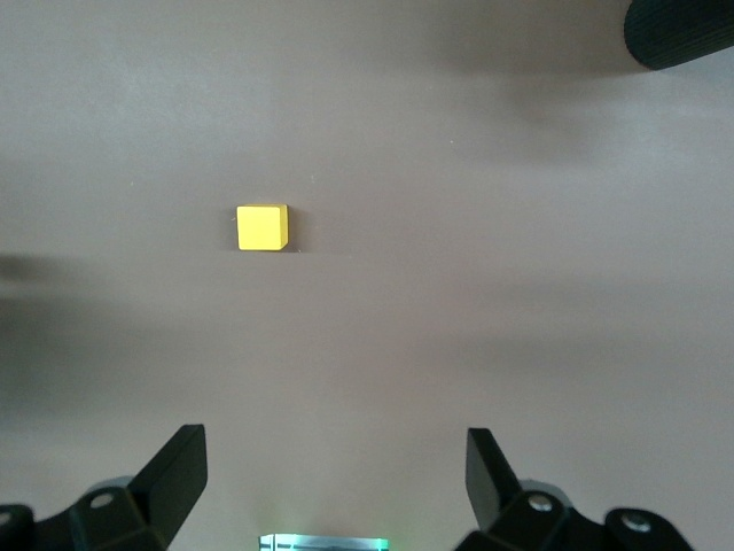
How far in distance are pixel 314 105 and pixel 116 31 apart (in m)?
0.240

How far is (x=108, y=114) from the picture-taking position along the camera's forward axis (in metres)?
0.527

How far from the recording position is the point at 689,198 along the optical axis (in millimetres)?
549

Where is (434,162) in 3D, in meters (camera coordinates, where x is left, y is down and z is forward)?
(-0.078, -0.140, 0.539)

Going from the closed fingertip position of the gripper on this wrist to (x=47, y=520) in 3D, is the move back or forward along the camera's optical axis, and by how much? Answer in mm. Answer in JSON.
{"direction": "back", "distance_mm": 58}

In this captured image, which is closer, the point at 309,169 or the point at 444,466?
the point at 309,169

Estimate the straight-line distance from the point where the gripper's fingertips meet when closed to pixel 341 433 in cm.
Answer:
49.1

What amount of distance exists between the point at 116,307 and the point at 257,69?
35.5 cm

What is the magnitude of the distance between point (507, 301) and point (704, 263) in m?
0.258

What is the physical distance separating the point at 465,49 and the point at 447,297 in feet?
0.977

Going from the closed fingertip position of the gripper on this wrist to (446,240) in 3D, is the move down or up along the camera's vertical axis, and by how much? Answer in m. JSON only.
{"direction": "up", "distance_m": 0.106}

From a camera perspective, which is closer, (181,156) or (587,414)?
(181,156)

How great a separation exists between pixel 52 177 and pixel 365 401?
1.614 feet

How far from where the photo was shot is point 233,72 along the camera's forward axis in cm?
51.6

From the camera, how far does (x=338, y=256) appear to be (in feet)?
1.861

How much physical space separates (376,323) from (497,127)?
0.935 ft

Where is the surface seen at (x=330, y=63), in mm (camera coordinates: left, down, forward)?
(45, -248, 513)

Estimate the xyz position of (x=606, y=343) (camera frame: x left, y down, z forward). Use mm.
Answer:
(-318, 90, 594)

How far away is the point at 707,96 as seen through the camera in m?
0.522

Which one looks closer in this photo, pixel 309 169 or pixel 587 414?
pixel 309 169

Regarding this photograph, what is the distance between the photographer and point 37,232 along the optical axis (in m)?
0.561

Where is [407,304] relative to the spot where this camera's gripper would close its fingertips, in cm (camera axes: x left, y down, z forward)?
(-6.0, -2.4, 41.8)

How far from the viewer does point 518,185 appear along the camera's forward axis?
546 millimetres

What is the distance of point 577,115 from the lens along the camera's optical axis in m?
0.526

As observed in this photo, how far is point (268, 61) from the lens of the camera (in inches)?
20.19
